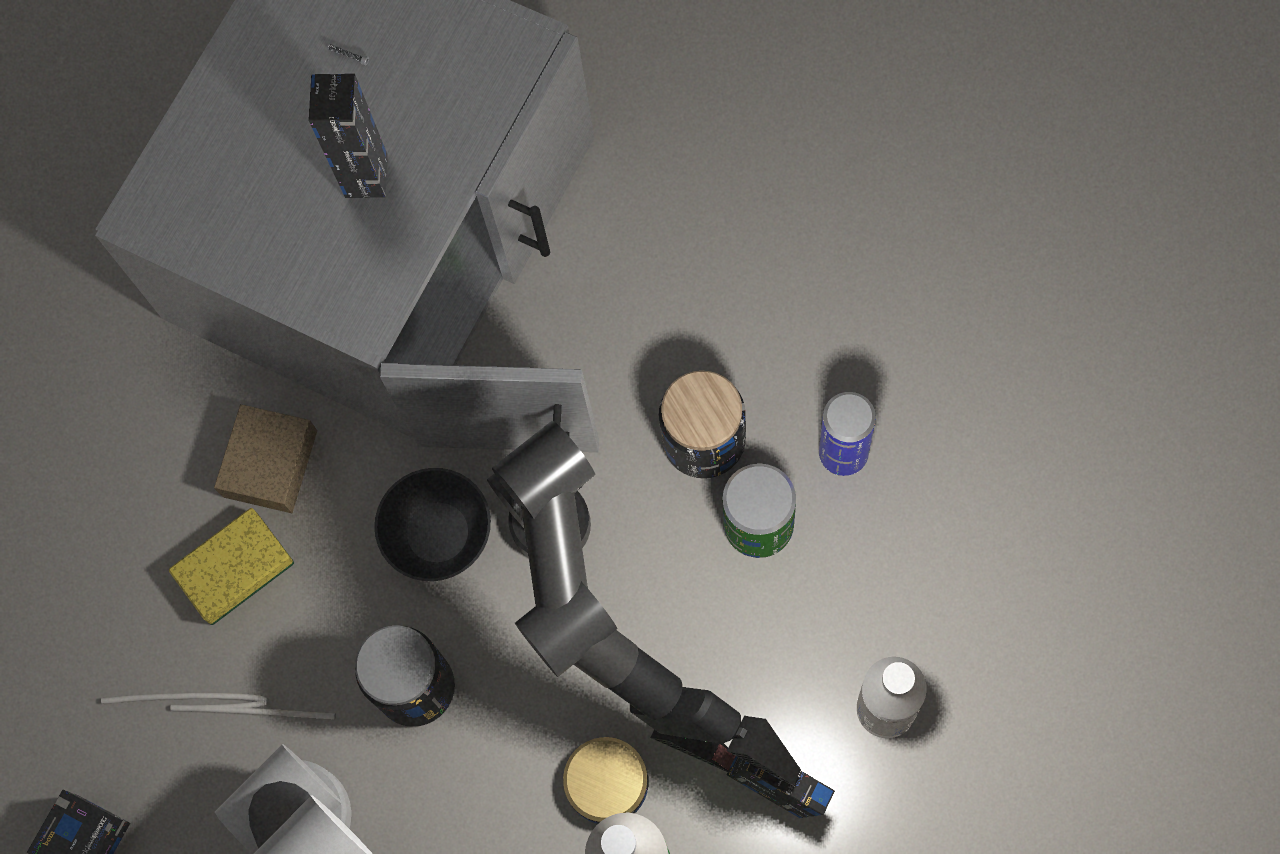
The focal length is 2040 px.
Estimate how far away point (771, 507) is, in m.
2.043
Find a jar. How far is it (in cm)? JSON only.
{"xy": [404, 675], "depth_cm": 198.7}
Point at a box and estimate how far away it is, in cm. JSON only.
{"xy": [348, 135], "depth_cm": 188.1}
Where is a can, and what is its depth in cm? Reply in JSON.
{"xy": [846, 433], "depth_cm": 203.7}
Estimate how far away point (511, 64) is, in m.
2.054
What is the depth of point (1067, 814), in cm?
204.8
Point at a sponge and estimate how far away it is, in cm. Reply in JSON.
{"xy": [231, 566], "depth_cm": 213.7}
